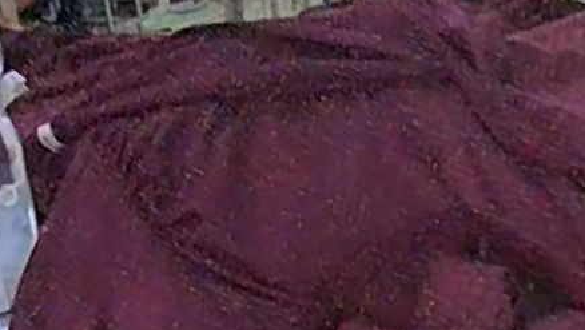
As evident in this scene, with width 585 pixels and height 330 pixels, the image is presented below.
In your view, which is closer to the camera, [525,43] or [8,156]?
[8,156]

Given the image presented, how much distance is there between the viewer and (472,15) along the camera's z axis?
32.92 inches

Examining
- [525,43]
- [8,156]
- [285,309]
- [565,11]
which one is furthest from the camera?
[565,11]

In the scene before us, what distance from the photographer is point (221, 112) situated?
27.81 inches

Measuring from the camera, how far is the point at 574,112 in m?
0.773

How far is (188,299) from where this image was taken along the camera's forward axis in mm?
636

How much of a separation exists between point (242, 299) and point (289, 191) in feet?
0.312

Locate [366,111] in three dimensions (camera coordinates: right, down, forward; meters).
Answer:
(0.061, -0.045, 0.744)

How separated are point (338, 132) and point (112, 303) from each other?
22.8 centimetres

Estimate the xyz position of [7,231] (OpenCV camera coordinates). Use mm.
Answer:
(-223, 52, 685)

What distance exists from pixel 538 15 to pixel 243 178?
0.392 m

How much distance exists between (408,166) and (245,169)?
13.1 cm

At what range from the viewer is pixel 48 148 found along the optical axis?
0.751 meters

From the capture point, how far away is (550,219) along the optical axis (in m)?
0.683

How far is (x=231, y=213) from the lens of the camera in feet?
2.191

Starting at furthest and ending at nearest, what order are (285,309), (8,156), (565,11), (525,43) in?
(565,11), (525,43), (8,156), (285,309)

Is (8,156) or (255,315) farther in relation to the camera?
(8,156)

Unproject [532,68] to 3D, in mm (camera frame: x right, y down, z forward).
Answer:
(211, -85, 795)

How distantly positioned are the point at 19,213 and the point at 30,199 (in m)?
0.014

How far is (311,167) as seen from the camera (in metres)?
0.703

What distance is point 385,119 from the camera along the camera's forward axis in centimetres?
74.5

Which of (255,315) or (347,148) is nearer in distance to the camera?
(255,315)

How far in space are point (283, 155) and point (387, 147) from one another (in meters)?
0.091
